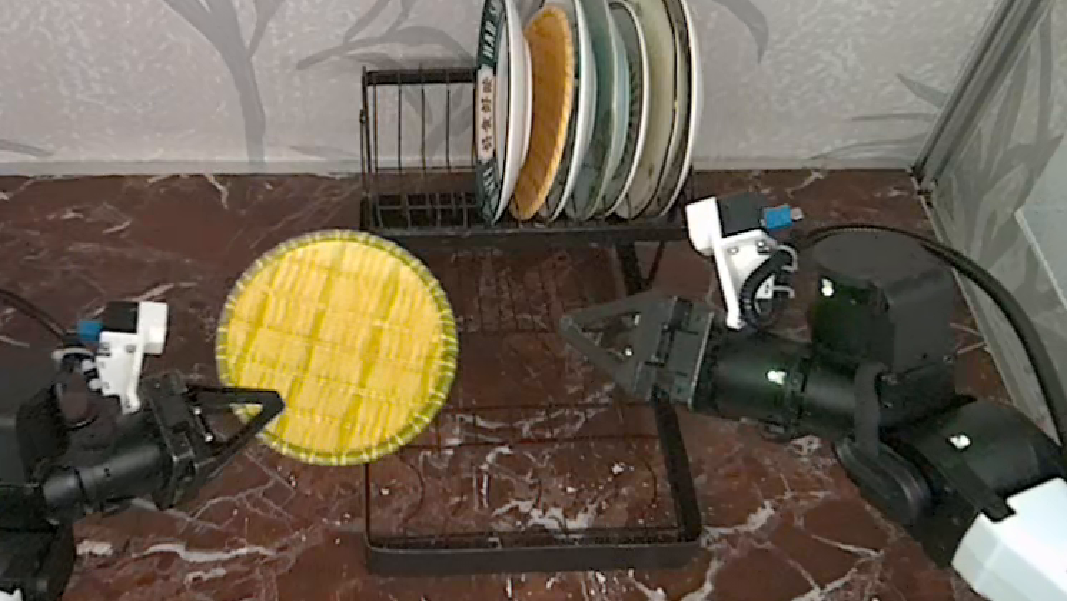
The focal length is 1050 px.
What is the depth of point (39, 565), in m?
0.63
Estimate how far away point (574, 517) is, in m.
0.97
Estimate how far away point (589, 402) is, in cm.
105.1
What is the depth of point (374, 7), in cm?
112.7
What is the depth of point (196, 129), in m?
1.25
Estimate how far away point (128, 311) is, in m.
0.77
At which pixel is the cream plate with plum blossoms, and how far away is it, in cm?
(674, 62), 79.2 cm
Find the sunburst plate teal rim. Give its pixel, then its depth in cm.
(675, 6), 81.1 cm
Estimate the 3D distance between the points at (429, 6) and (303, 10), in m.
0.14
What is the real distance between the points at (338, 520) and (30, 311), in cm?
35.7
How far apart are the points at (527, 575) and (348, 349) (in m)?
0.29
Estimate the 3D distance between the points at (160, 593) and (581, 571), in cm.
37.2
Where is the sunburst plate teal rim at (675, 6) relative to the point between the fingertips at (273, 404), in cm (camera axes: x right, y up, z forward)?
30.6, 30.2, 3.2
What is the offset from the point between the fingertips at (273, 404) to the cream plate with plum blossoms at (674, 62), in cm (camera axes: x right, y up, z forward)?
30.0, 25.6, 1.4
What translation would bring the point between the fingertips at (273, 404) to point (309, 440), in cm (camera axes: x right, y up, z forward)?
2.7, -2.5, -0.9
